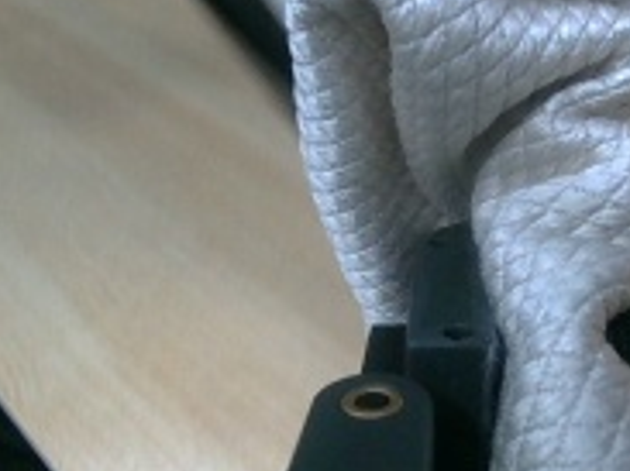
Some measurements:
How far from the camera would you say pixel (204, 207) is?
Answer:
18.8 centimetres.
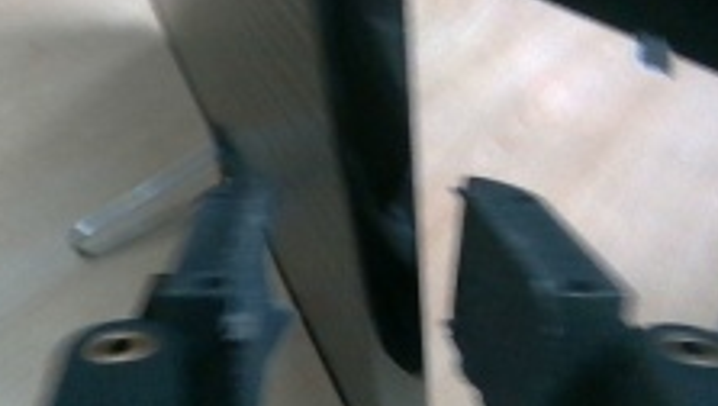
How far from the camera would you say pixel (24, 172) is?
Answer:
29.2 centimetres.
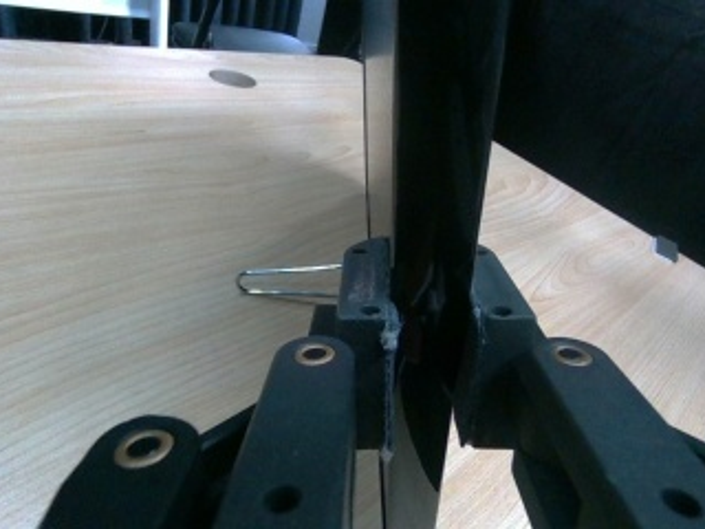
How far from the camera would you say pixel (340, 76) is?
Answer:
62.7 centimetres.
